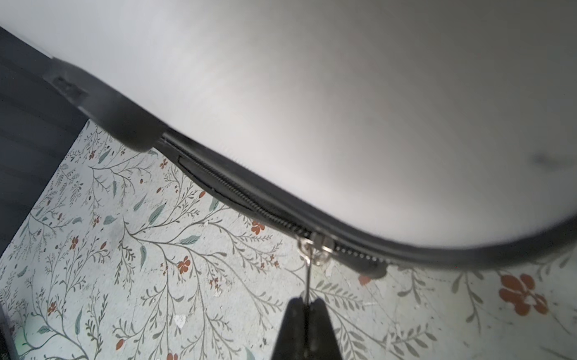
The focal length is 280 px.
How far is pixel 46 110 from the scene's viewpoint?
0.60 m

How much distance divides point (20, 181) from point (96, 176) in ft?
0.85

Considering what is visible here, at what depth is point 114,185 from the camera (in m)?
0.42

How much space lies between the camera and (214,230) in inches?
10.78

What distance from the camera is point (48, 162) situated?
61.9cm

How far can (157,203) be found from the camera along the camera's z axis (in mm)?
345

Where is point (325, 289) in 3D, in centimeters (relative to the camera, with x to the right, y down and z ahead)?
(2.6, 6.8, 19.3)

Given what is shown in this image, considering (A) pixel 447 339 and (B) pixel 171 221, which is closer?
(A) pixel 447 339

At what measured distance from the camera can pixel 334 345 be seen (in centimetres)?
7.4

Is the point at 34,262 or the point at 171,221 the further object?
the point at 34,262

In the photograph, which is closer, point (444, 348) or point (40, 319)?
point (444, 348)

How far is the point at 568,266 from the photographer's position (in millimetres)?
128

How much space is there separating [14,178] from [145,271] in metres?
0.49

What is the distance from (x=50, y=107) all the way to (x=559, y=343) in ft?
2.64

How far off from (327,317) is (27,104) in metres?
0.74

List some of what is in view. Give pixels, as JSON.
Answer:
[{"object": "slider", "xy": [319, 245]}]

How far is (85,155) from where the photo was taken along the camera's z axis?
21.15 inches

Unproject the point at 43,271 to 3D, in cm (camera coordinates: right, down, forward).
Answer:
(-35.3, 12.1, 44.2)
